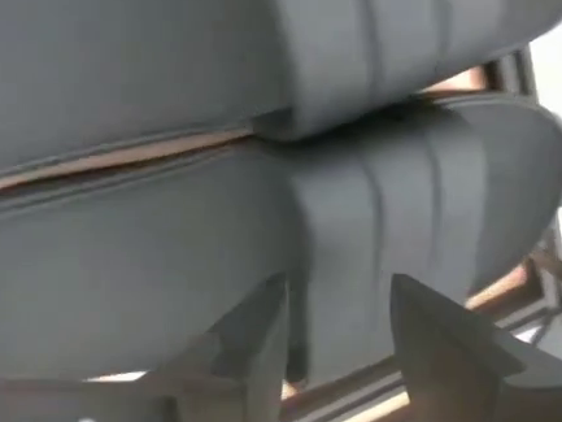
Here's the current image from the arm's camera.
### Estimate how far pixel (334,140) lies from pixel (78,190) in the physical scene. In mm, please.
84 millimetres

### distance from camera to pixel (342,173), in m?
0.120 metres

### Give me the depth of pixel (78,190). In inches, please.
5.5 inches

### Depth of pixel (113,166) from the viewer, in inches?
5.6 inches

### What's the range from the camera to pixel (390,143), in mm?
125 millimetres

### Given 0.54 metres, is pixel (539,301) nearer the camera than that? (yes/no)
yes

